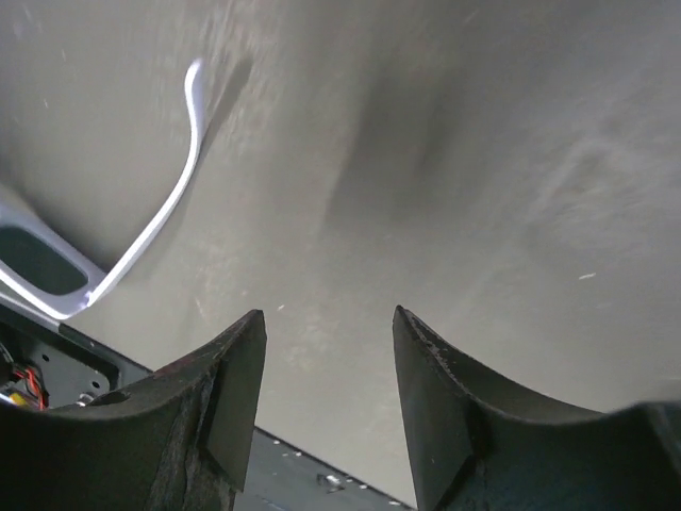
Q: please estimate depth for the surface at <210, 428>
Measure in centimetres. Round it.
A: 8
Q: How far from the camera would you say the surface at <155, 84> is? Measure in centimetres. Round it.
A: 18
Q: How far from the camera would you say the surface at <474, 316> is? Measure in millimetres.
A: 190
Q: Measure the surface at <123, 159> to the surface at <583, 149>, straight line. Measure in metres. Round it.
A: 0.20
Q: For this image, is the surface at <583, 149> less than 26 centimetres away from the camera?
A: Yes.
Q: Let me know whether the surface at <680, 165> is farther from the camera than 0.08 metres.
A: Yes.
